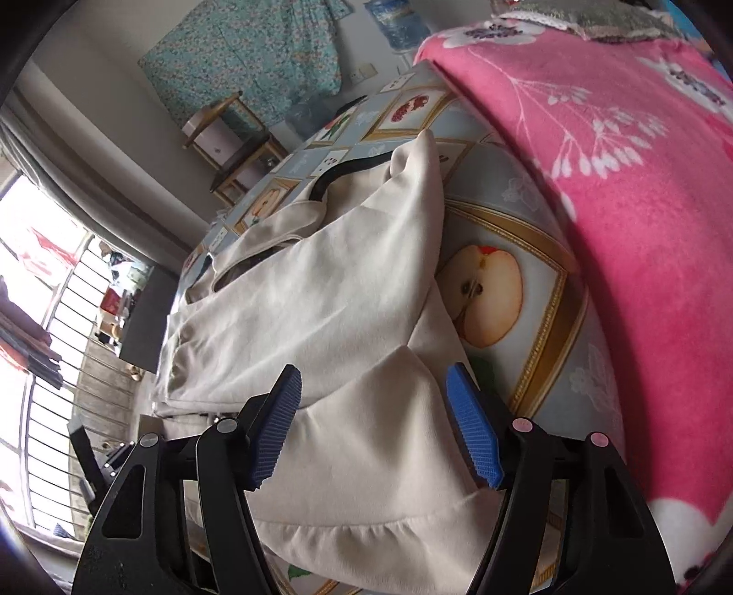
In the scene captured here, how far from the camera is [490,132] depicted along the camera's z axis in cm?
22.6

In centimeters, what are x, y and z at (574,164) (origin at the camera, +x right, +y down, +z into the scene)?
(15.5, -10.5, 15.8)

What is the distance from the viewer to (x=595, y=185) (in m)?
0.142

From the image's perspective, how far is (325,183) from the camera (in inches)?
11.45

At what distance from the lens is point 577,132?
0.159 metres

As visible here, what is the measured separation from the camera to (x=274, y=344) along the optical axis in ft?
0.767

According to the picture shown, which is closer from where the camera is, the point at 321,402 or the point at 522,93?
the point at 321,402

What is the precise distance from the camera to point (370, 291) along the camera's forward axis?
188mm

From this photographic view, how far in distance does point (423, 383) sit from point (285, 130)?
198.9cm

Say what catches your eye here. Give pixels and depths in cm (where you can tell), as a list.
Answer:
- cream garment (367, 458): 14.5 cm
- pink blanket (619, 183)

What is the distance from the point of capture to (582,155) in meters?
0.153

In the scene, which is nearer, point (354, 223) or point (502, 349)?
point (502, 349)

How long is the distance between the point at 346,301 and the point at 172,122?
7.165 ft

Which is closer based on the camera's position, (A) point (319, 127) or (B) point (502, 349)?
(B) point (502, 349)

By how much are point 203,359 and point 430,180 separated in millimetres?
318

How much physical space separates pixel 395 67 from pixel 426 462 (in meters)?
1.947

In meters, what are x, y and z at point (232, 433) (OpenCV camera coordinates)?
(-0.041, 0.038, 0.068)

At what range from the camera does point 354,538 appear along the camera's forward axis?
121mm
